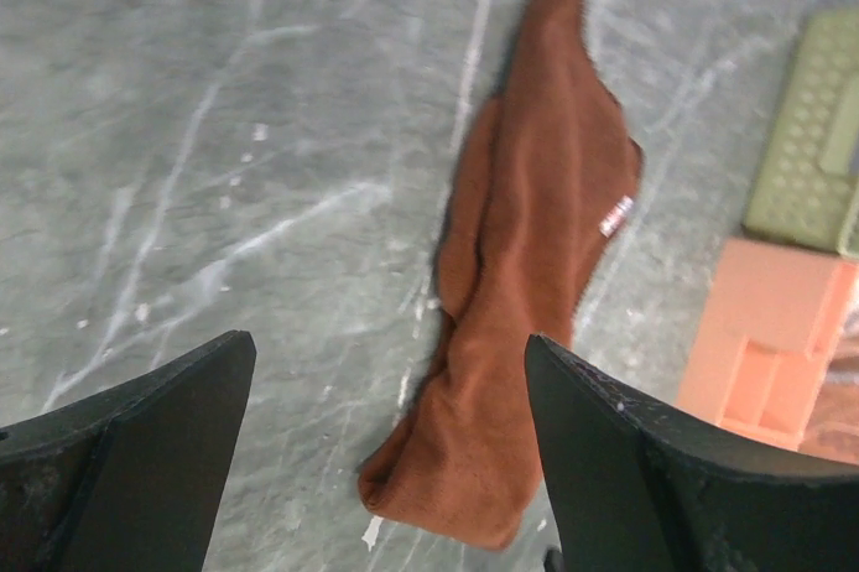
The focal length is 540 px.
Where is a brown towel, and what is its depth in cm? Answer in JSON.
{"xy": [547, 175], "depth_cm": 27.0}
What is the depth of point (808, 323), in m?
0.424
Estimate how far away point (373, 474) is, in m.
0.285
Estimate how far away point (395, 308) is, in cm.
27.4
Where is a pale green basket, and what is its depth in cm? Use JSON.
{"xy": [853, 131], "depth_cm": 42.1}
